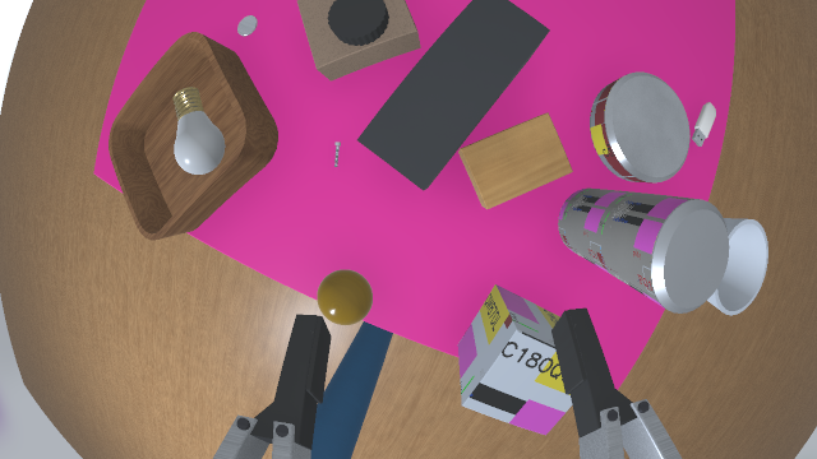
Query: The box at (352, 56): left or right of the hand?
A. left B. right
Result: A. left
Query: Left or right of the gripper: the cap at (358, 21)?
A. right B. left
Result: B. left
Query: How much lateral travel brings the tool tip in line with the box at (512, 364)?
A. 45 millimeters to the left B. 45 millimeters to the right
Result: B. 45 millimeters to the right
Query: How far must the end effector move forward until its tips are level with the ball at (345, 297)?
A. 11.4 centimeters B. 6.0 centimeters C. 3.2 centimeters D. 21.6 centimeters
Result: B. 6.0 centimeters
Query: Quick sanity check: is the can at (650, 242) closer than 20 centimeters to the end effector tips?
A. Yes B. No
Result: A. Yes
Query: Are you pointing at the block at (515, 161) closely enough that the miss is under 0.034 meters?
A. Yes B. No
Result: B. No
